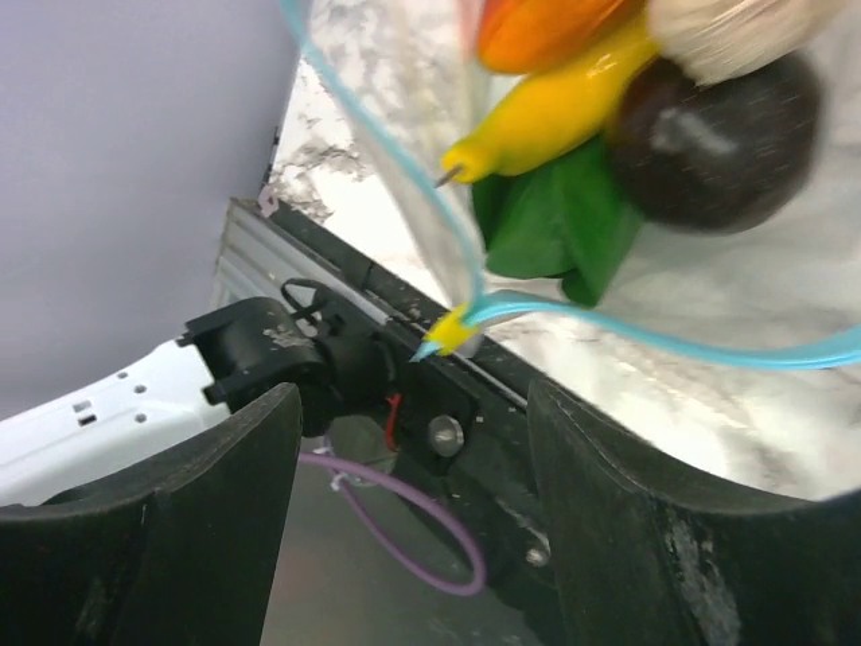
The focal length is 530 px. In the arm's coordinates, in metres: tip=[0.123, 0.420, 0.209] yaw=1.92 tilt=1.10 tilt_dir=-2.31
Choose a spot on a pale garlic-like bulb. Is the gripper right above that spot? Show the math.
Pale garlic-like bulb: pixel (719, 39)
Where the gripper would land: (657, 370)
Error right in the picture ≈ 0.073 m
Error up in the picture ≈ 0.089 m
Picture right, in the arm's axes = (cos(yaw), sin(yaw)) = (cos(1.92), sin(1.92)) = (-0.342, 0.940)
Picture up, in the arm's axes = (-sin(yaw), cos(yaw)) = (-0.940, -0.342)
Move = error right × picture right + error up × picture up = 0.073 × (-0.342, 0.940) + 0.089 × (-0.940, -0.342) = (-0.109, 0.038) m
New position = tip + move = (0.123, 0.420) + (-0.109, 0.038) = (0.014, 0.458) m
Distance to move = √((-0.109)² + 0.038²) = 0.115 m
Lined up (within 0.02 m)? 0.115 ≥ 0.02, so no
